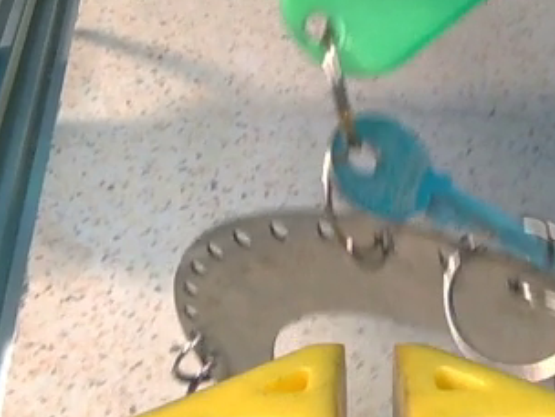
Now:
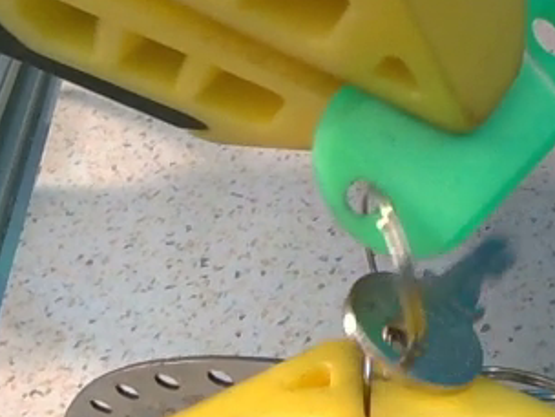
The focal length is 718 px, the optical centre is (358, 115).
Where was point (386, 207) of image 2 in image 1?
moved
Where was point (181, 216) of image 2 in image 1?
[192, 145]
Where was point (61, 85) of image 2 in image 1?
[74, 23]
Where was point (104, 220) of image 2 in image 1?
[122, 149]
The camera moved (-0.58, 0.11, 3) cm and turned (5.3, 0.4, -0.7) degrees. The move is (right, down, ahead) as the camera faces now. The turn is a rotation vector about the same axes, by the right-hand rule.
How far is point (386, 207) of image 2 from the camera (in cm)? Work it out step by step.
Match in image 1: it moved, so can't triangulate
Estimated depth ≈ 7.9 cm
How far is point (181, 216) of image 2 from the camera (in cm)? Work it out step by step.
Match in image 1: (192, 145)
Lens distortion: small
Corrected for the turn = (192, 145) rotated by (-5.3, -0.4, 0.7) degrees = (185, 210)
Parallax in y = 210 - 216 = -6 px, too small to triangulate
Estimated depth ≈ 33.5 cm
